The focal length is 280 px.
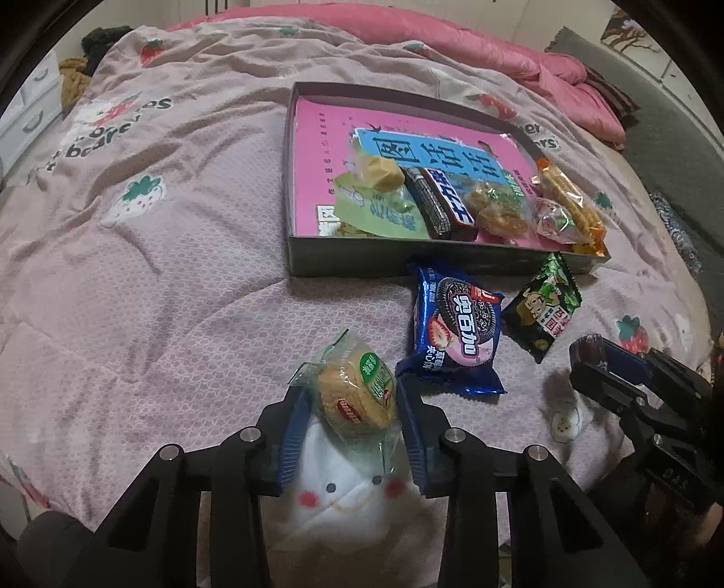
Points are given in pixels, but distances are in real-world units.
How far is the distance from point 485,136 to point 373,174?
0.784 ft

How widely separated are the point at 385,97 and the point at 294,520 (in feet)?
1.229

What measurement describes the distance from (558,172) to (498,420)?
0.234 m

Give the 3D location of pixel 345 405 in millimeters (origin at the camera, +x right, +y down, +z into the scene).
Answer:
(-4, 39, 110)

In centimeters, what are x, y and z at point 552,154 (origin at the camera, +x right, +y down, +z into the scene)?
(28.8, -22.8, 28.8)

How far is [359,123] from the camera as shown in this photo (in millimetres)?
237

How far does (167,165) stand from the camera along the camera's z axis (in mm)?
177

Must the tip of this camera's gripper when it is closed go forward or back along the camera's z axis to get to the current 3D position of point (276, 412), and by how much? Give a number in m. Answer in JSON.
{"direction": "back", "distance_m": 0.039}

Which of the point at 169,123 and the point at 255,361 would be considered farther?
the point at 169,123

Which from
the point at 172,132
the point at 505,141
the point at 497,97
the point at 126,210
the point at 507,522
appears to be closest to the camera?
the point at 507,522

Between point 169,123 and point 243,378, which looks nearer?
point 243,378

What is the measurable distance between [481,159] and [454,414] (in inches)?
10.47

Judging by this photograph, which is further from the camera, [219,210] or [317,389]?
[219,210]

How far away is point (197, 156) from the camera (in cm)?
18.7

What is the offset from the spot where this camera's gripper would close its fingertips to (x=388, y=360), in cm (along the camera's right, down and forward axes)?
(1.7, -0.8, 1.5)

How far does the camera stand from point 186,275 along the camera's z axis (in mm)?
132

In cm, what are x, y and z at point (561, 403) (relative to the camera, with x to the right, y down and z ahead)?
(14.6, 6.7, 15.1)

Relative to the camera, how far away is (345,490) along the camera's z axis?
0.369ft

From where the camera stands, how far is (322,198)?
181 millimetres

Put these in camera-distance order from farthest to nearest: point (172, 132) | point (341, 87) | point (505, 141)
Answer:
point (505, 141) → point (341, 87) → point (172, 132)

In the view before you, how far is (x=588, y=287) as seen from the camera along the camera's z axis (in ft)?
0.679

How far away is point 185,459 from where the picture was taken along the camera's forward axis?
65mm

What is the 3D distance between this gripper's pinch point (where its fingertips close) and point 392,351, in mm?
29

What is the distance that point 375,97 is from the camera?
246mm

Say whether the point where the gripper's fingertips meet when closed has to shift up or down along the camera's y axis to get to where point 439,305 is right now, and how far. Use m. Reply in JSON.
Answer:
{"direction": "up", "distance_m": 0.037}

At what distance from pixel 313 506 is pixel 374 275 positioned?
0.129 metres

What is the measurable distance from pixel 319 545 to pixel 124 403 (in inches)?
4.92
